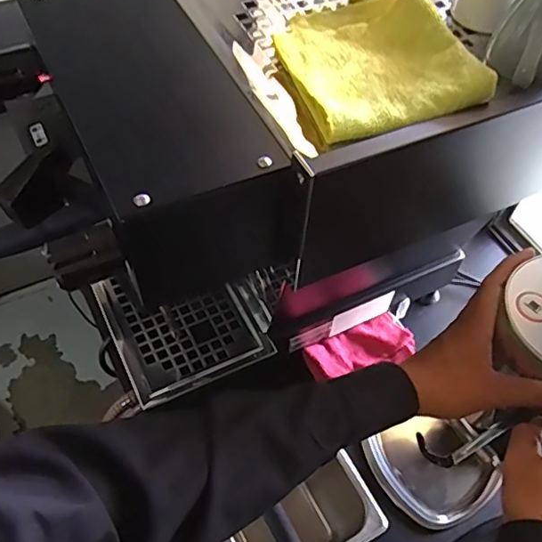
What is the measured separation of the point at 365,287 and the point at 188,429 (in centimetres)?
33.9

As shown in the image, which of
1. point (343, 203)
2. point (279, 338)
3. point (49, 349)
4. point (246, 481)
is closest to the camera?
point (246, 481)

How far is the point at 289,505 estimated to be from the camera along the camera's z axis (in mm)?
765

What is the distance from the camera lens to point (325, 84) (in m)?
0.438

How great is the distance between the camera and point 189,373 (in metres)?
0.604

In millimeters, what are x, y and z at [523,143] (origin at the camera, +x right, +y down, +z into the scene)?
(223, -111, 483)

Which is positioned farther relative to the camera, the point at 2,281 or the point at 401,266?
the point at 2,281

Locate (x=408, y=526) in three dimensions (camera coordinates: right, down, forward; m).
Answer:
(0.157, 0.293, 0.596)

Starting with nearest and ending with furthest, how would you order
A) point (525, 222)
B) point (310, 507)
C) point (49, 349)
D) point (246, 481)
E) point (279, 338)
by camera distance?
1. point (246, 481)
2. point (279, 338)
3. point (310, 507)
4. point (525, 222)
5. point (49, 349)

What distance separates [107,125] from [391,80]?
28.7cm

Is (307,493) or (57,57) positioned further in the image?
(307,493)

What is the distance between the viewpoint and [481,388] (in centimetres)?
43.7

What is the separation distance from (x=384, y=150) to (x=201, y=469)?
26.2 centimetres

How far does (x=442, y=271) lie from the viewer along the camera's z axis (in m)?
0.718

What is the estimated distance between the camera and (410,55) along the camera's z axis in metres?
0.477

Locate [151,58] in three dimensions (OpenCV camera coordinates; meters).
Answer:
(-0.120, -0.213, 0.572)

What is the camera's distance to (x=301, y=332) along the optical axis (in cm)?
65.9

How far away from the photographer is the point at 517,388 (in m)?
0.426

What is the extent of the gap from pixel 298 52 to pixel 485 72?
0.489ft

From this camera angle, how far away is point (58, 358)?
1.720 m

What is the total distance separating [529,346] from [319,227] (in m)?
0.191

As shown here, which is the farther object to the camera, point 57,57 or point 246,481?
point 57,57

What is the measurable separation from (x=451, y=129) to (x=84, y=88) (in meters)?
0.347
